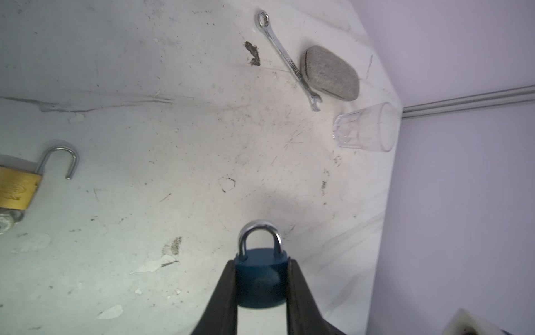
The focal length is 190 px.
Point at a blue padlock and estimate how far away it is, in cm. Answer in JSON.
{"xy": [260, 264], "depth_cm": 8.6}
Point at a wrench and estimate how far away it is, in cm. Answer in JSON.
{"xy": [262, 19], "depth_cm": 26.4}
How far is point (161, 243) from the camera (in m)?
0.195
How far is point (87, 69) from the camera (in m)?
0.157
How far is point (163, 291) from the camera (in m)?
0.198
